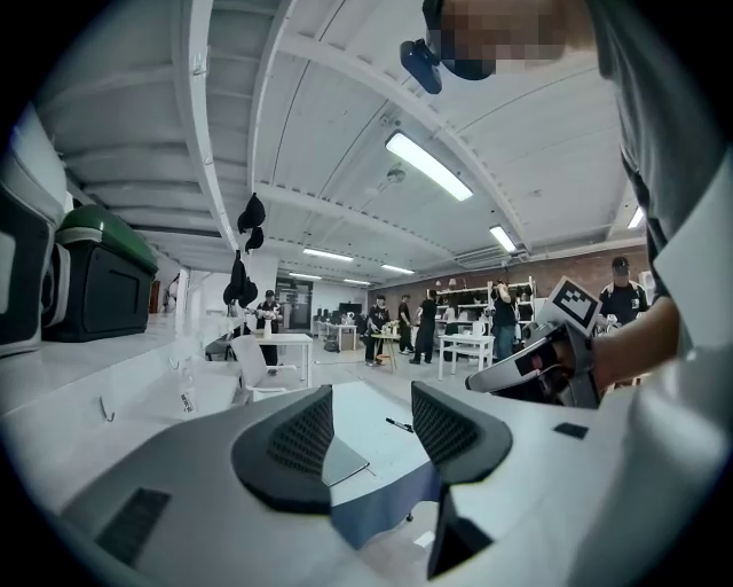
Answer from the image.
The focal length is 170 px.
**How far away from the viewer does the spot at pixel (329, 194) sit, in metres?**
2.36 metres

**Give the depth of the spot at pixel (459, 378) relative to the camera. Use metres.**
2.70 metres

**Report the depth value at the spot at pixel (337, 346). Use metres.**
4.80 metres

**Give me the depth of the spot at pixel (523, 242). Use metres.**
2.84 metres

